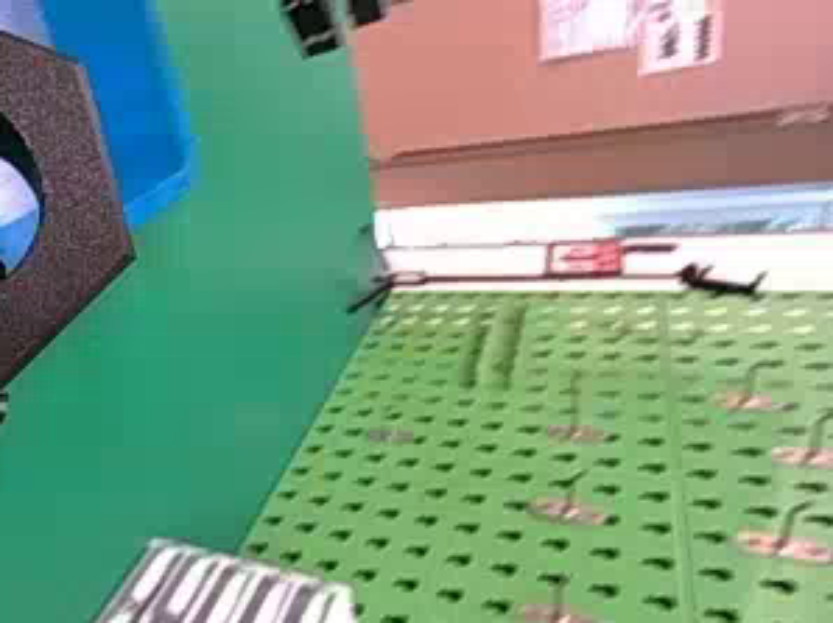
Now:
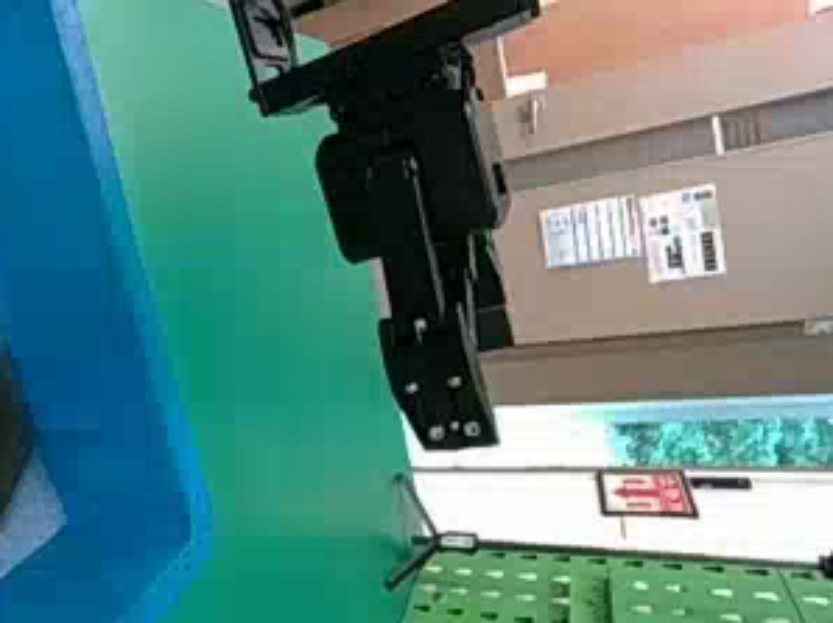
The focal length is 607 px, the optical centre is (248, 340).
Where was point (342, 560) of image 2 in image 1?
[309, 277]
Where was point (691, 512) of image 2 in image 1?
[617, 270]
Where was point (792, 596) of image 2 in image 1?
[664, 309]
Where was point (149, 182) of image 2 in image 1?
out of view
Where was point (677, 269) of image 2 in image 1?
[669, 59]
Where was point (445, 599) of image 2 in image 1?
[398, 326]
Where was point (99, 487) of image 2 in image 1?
[121, 140]
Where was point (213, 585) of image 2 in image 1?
[204, 257]
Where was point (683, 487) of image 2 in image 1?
[618, 252]
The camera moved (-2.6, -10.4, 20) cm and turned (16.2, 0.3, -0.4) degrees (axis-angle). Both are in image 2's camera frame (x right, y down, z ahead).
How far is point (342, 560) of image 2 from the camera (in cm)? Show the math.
In image 1: (309, 277)
Lens distortion: small
Without the rotation = (309, 277) rotated by (-16.2, -0.3, 0.4) degrees = (306, 450)
Disparity in y = 450 − 560 = -110 px
Pixels from centre = 450 − 340 = 110 px
Depth = (focal length × move down − pixels from centre × move ahead) ÷ disparity = (607 × (-10.4) − 110 × 20) ÷ (-110) = (-6312.8 − 2200) ÷ (-110) = -8512.8 ÷ (-110) = 77.4 cm
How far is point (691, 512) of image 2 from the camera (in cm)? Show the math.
In image 1: (617, 270)
Lens distortion: small
Without the rotation = (617, 270) rotated by (-16.2, -0.3, 0.4) degrees = (616, 445)
Disparity in x = 616 − 691 = -75 px
Pixels from centre = 616 − 248 = 368 px
Depth = (focal length × move right − pixels from centre × move ahead) ÷ disparity = (607 × (-2.6) − 368 × 20) ÷ (-75) = (-1578.2 − 7360) ÷ (-75) = -8938.2 ÷ (-75) = 119.2 cm
